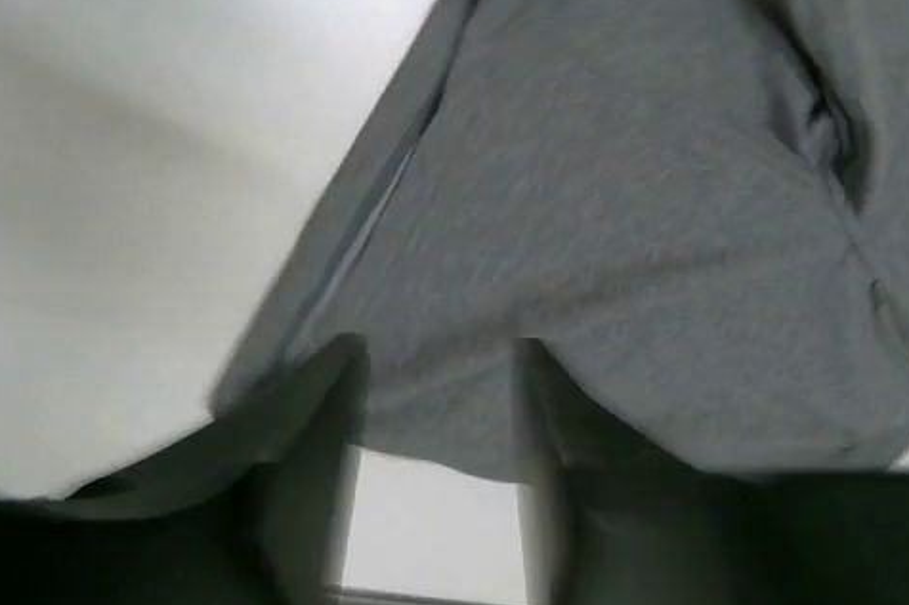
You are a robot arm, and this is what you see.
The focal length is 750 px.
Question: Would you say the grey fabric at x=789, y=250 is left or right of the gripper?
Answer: right

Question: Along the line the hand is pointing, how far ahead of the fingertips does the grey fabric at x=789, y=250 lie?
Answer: 17.8 cm

